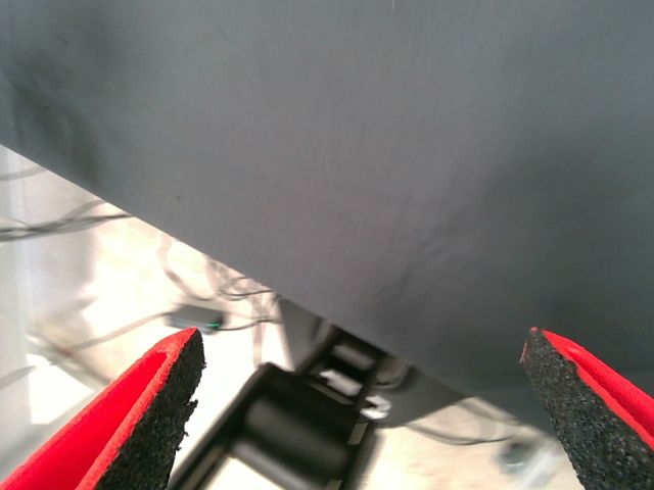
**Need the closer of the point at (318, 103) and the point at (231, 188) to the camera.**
The point at (318, 103).

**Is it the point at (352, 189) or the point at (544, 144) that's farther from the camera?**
The point at (352, 189).

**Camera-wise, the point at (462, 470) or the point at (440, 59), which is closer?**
The point at (440, 59).

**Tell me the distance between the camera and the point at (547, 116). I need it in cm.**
14.1 centimeters.

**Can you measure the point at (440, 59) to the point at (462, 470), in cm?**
143.8 centimeters.

